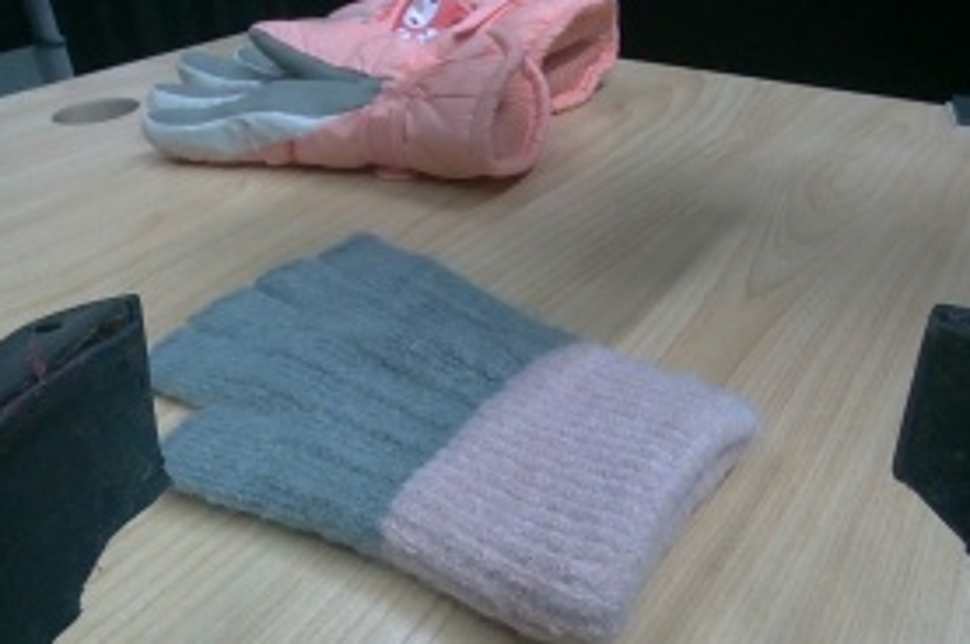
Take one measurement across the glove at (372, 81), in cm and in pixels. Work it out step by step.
Real size ≈ 22.0 cm
Opposite edges: (184, 77), (594, 87)
Size in the image = √((594 − 184)² + (87 − 77)²) = 410 px
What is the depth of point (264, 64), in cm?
38.9
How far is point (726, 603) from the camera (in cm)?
15.2
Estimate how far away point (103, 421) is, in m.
0.081
